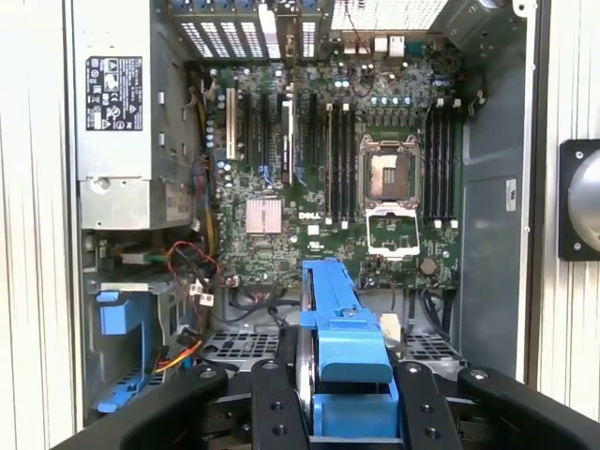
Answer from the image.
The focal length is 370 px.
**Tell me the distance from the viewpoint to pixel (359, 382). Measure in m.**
0.094

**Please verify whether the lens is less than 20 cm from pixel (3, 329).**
No

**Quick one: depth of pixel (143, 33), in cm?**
31.4

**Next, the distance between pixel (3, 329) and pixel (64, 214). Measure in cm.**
12.3

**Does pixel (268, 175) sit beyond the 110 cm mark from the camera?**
No

